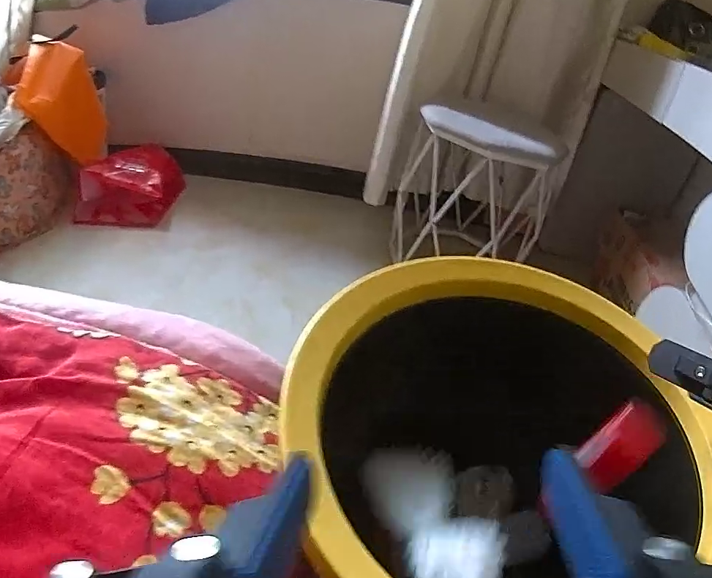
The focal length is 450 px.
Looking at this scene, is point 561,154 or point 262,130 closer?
point 561,154

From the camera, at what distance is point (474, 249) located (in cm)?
128.2

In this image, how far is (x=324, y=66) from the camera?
1.196 m

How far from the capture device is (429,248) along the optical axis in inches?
47.40

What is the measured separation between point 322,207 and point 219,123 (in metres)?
0.447

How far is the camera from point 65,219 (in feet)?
3.938

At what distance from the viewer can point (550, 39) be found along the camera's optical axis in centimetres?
95.4

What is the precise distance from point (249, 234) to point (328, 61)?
0.545m

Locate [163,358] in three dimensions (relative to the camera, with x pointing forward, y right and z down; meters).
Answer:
(0.229, -0.106, 0.034)

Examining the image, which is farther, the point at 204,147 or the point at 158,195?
the point at 204,147

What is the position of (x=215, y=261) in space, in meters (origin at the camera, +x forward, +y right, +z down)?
(1.134, -0.365, -0.079)

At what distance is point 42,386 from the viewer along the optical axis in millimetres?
196

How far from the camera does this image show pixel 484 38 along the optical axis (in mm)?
989

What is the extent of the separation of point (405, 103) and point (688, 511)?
3.269ft

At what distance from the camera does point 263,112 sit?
131.3 centimetres

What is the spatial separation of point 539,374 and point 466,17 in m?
0.963

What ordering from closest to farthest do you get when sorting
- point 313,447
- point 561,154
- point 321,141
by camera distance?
1. point 313,447
2. point 561,154
3. point 321,141

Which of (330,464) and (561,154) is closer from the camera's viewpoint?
(330,464)

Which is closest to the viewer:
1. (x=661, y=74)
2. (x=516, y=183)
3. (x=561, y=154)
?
(x=661, y=74)

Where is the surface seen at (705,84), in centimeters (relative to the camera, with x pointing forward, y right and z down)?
(54.5, 57.0, -38.7)

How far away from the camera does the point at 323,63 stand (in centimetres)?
119.0

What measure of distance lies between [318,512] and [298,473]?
0.207 feet

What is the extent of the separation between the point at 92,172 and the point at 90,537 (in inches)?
51.87
